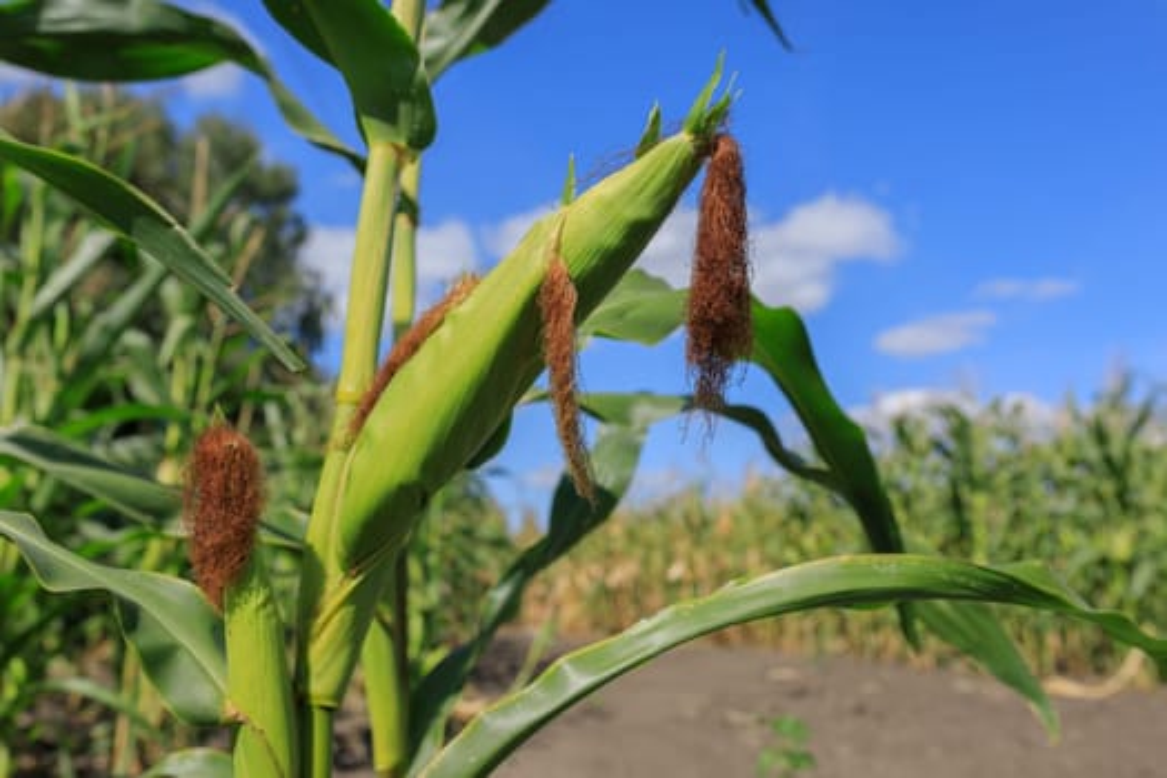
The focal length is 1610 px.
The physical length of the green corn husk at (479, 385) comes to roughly 267 mm.
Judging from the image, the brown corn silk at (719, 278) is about 98 mm long.
